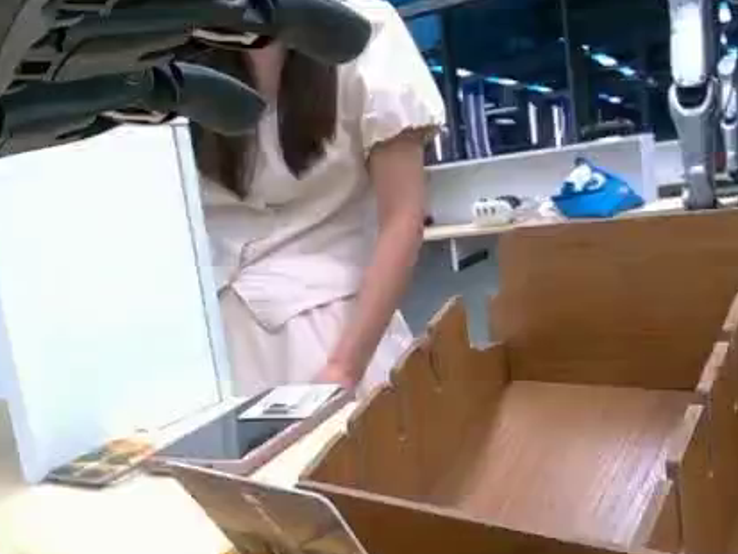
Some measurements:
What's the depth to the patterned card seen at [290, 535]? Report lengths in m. 0.17
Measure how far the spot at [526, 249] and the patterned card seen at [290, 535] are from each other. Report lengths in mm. 165
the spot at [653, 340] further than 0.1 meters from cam Yes
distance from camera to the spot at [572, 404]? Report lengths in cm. 29
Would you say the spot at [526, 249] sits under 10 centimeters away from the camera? No
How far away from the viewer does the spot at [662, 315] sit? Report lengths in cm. 28
